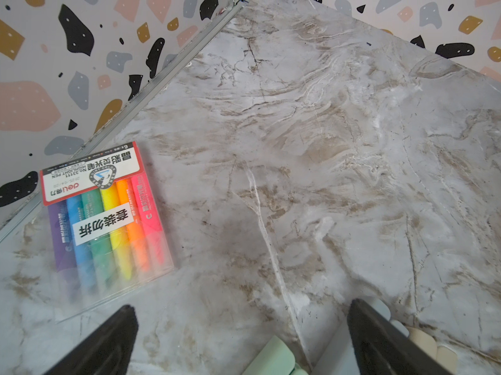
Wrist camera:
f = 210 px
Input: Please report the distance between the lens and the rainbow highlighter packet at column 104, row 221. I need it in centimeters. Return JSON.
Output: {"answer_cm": 19.4}
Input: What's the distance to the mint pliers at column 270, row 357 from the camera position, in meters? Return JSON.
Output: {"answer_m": 0.154}
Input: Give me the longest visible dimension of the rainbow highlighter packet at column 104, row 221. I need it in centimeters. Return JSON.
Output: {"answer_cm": 13.4}
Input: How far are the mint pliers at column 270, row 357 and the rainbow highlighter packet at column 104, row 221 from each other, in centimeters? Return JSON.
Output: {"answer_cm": 17.6}
